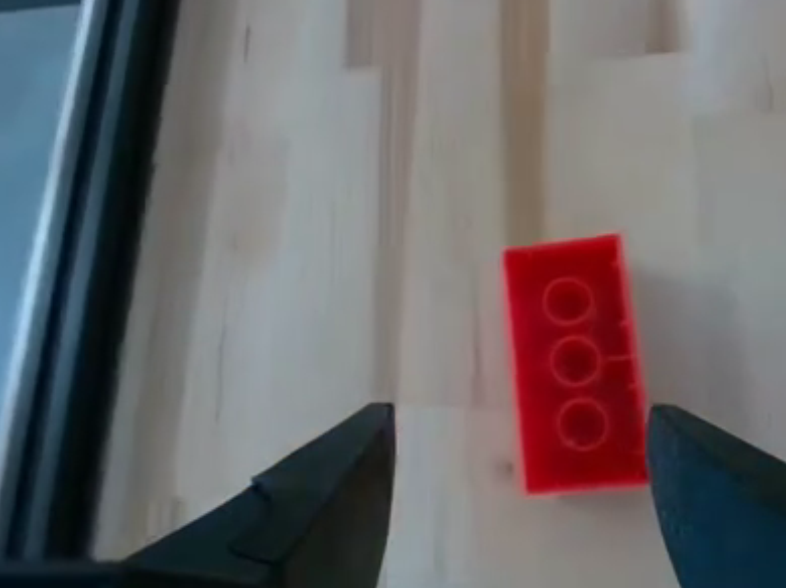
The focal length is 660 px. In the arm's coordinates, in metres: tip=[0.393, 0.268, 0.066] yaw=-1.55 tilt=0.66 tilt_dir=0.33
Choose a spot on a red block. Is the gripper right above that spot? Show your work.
Red block: pixel (575, 367)
Where the gripper would land: (566, 459)
Offset right in the image ≈ 0.002 m
Offset up in the image ≈ 0.023 m
Image right, in the arm's axes = (cos(yaw), sin(yaw)) = (cos(-1.55), sin(-1.55)) = (0.021, -1.000)
Image up, in the arm's axes = (-sin(yaw), cos(yaw)) = (1.000, 0.021)
Move = offset right × image right + offset up × image up = 0.002 × (0.021, -1.000) + 0.023 × (1.000, 0.021) = (0.023, -0.002) m
Goal = tip + move = (0.393, 0.268) + (0.023, -0.002) = (0.416, 0.266) m
Length of the move = √(0.023² + (-0.002)²) = 0.023 m
Lined up (within 0.02 m)? 0.023 ≥ 0.02, so no
